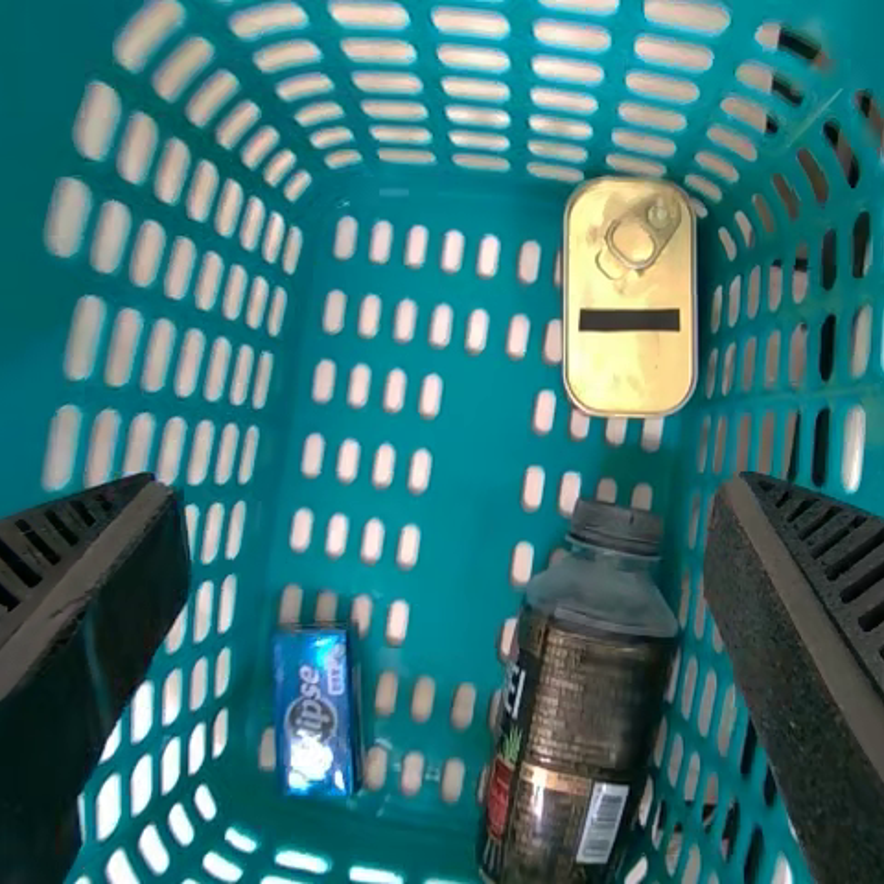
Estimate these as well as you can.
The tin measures 0.057 m across.
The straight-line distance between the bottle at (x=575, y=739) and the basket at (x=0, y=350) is 0.234 m.
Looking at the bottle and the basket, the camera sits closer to the basket.
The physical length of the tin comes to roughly 0.101 m.
